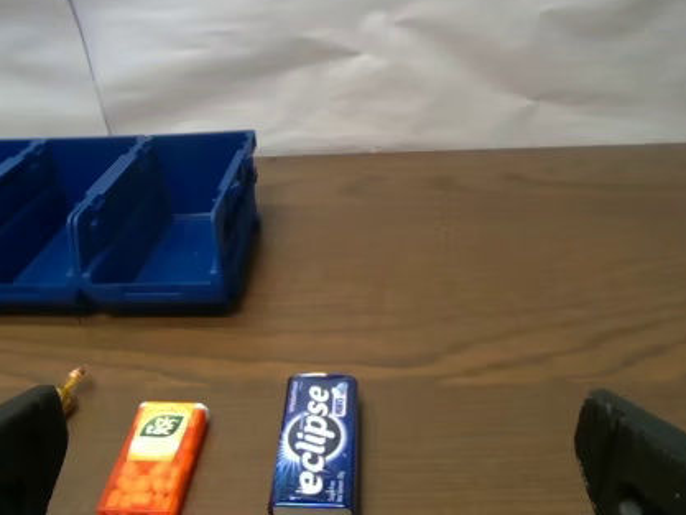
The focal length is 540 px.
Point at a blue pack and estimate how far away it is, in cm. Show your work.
Location: (316, 471)
Opposite edges: (278, 444), (357, 444)
Apparent span = 357 − 278 = 79 px
Real span ≈ 3.8 cm
Distance from the camera = focal length × real span ÷ apparent span = 540 × 3.8 ÷ 79 = 26.0 cm
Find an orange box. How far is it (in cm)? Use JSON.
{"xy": [148, 484], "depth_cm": 25.4}
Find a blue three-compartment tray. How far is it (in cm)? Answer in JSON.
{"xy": [107, 221], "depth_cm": 38.7}
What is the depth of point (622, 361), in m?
0.327
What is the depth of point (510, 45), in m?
0.535
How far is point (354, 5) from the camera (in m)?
0.524
